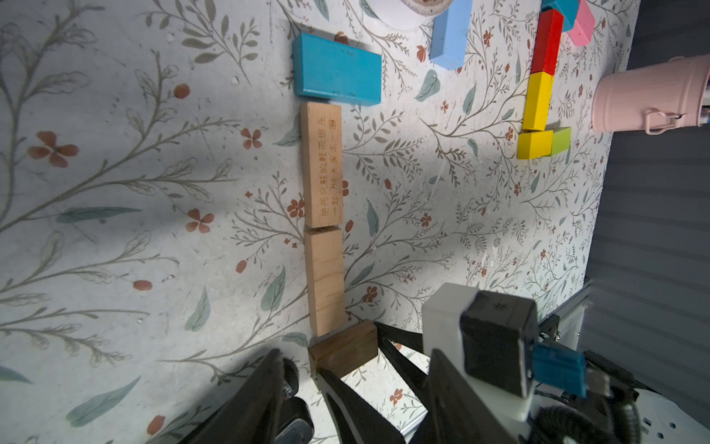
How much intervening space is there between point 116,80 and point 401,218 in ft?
0.652

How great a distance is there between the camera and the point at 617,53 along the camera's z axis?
1.458 ft

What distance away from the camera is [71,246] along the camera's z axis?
0.115 metres

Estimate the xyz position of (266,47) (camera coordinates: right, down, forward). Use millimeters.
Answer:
(-51, -94, 144)

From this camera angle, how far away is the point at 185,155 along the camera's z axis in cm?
13.2

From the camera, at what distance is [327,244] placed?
17.5cm

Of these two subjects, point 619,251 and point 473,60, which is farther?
point 619,251

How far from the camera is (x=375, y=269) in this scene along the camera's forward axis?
0.222 m

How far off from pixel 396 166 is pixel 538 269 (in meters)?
0.373

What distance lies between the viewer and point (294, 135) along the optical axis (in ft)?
0.533

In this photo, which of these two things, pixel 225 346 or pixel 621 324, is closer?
pixel 225 346

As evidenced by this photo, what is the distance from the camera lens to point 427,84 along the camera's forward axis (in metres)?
0.215

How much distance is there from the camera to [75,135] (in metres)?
0.109

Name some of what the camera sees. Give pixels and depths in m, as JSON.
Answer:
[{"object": "printed block", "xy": [321, 165], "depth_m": 0.162}, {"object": "dark block", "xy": [342, 352], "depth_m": 0.196}, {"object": "plain block", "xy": [325, 282], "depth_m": 0.180}]

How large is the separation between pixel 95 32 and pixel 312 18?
10.6 centimetres

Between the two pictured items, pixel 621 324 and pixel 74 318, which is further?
pixel 621 324

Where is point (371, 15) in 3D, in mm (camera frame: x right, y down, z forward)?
(12, -137, 176)

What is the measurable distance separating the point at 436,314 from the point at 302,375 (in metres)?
0.139
